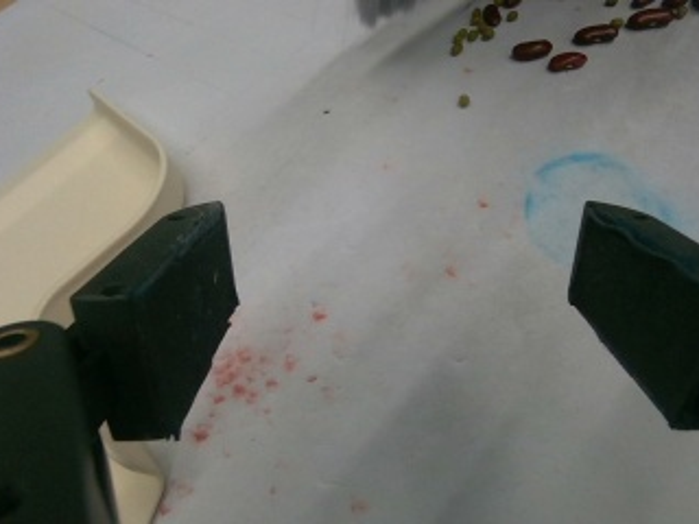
The camera sees the spot at pixel <210, 110> at a depth of 227 millimeters.
Measured from the camera, the beans at <569, 62> is 186 millimeters away.
The spot at pixel <584, 88> is at a depth of 180 millimeters.
The range offset of the spot at pixel <368, 121> beyond the spot at pixel <271, 313> is 37 millimeters.
Of the spot at pixel <245, 64> and the spot at pixel <518, 435>, the lower depth value goes to the spot at pixel <518, 435>.
